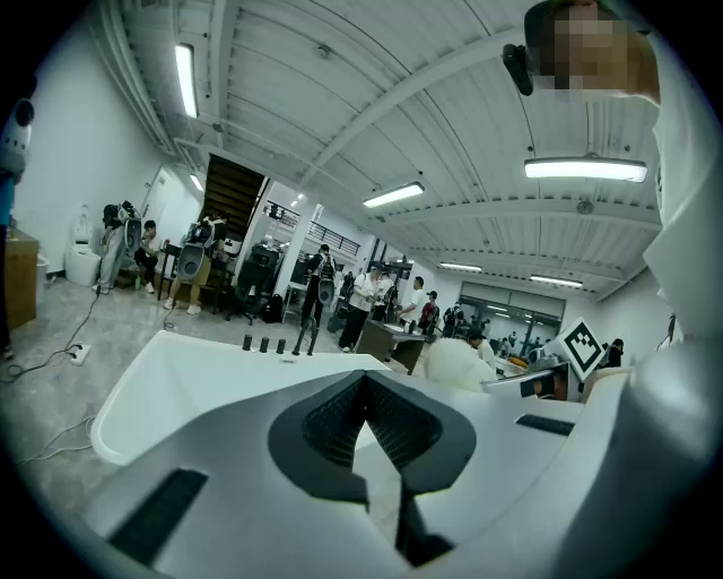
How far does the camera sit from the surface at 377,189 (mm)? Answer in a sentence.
Measured from the camera, the surface at 377,189 is 2854 mm away.
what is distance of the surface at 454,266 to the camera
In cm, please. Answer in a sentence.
The camera sees the surface at 454,266 at a depth of 422.0 cm.
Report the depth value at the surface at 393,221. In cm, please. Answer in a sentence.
The range from the camera to the surface at 393,221 is 357.5 cm.
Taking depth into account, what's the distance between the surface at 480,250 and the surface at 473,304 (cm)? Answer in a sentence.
The surface at 473,304 lies at a distance from the surface at 480,250 of about 161.7 cm.
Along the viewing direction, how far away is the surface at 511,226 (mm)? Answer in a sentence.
Looking through the camera, the surface at 511,226 is about 2346 mm away.
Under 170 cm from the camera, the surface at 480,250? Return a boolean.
false
